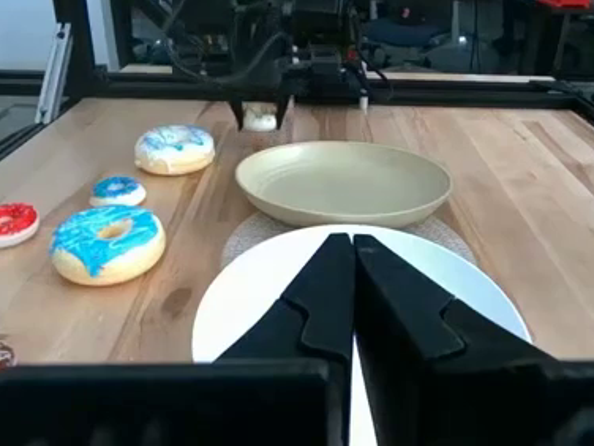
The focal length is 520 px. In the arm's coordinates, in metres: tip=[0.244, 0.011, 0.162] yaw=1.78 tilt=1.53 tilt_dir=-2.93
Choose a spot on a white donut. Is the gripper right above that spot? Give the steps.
White donut: pixel (174, 151)
Spot straight below the gripper: below the picture
Offset right in the picture ≈ -0.150 m
Offset up in the picture ≈ 0.400 m
Picture right, in the arm's axes = (cos(yaw), sin(yaw)) = (cos(1.78), sin(1.78)) = (-0.208, 0.978)
Picture up, in the arm's axes = (-sin(yaw), cos(yaw)) = (-0.978, -0.208)
Move = offset right * picture right + offset up * picture up = -0.150 * (-0.208, 0.978) + 0.400 * (-0.978, -0.208) = (-0.360, -0.230) m
Target = tip + move = (0.244, 0.011) + (-0.360, -0.230) = (-0.116, -0.219) m
Distance to move = sqrt((-0.360)^2 + (-0.230)^2) = 0.427 m
Lined up (within 0.02 m)? 0.427 >= 0.02, so no
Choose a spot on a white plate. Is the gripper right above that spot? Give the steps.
White plate: pixel (247, 285)
Spot straight below the gripper: below the picture
Offset right in the picture ≈ -0.051 m
Offset up in the picture ≈ 0.185 m
Picture right, in the arm's axes = (cos(yaw), sin(yaw)) = (cos(1.78), sin(1.78)) = (-0.208, 0.978)
Picture up, in the arm's axes = (-sin(yaw), cos(yaw)) = (-0.978, -0.208)
Move = offset right * picture right + offset up * picture up = -0.051 * (-0.208, 0.978) + 0.185 * (-0.978, -0.208) = (-0.170, -0.088) m
Target = tip + move = (0.244, 0.011) + (-0.170, -0.088) = (0.074, -0.077) m
Distance to move = sqrt((-0.170)^2 + (-0.088)^2) = 0.191 m
Lined up (within 0.02 m)? 0.191 >= 0.02, so no
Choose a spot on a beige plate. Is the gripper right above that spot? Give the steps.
Beige plate: pixel (318, 182)
Spot straight below the gripper: below the picture
Offset right in the picture ≈ -0.003 m
Offset up in the picture ≈ 0.367 m
Picture right, in the arm's axes = (cos(yaw), sin(yaw)) = (cos(1.78), sin(1.78)) = (-0.208, 0.978)
Picture up, in the arm's axes = (-sin(yaw), cos(yaw)) = (-0.978, -0.208)
Move = offset right * picture right + offset up * picture up = -0.003 * (-0.208, 0.978) + 0.367 * (-0.978, -0.208) = (-0.358, -0.079) m
Target = tip + move = (0.244, 0.011) + (-0.358, -0.079) = (-0.114, -0.068) m
Distance to move = sqrt((-0.358)^2 + (-0.079)^2) = 0.367 m
Lined up (within 0.02 m)? 0.367 >= 0.02, so no
